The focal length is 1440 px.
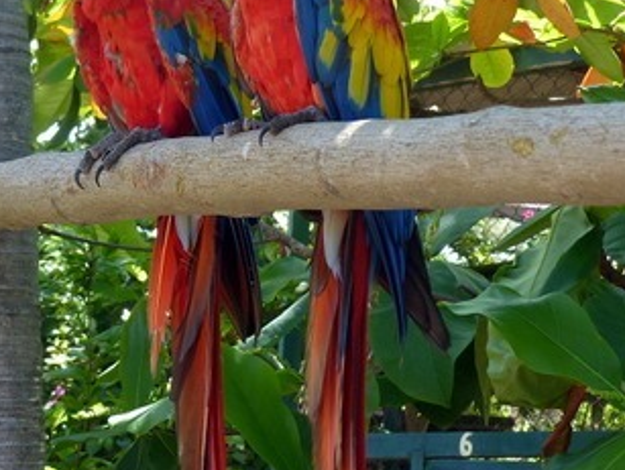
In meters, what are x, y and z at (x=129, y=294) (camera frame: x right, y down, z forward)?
(-0.27, 0.09, 2.11)

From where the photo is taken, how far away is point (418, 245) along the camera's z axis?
1.37 metres

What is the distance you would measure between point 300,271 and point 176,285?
33cm

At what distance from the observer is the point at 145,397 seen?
5.42ft

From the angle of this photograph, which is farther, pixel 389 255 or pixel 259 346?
pixel 259 346

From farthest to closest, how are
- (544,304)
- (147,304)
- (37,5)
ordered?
(37,5) → (147,304) → (544,304)

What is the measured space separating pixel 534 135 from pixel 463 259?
9.10ft

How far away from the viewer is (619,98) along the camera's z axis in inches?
56.5

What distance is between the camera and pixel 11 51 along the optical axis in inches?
53.0

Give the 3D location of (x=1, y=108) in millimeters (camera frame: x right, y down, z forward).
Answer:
(-292, -118, 1332)

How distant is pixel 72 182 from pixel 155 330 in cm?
31

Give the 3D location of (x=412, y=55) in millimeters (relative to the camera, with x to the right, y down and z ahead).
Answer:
(147, -264, 2131)

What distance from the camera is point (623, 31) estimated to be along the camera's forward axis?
2257 mm

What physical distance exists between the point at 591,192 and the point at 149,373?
34.6 inches

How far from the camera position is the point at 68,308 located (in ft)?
7.34

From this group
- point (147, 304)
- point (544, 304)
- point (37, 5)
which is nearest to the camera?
point (544, 304)

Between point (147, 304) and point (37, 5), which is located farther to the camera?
point (37, 5)

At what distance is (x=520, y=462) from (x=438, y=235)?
0.28 meters

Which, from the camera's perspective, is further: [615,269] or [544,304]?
[615,269]

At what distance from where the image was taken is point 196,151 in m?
1.11

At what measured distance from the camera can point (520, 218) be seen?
2729mm

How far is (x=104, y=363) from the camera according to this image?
7.06ft

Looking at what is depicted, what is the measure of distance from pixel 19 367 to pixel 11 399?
29mm
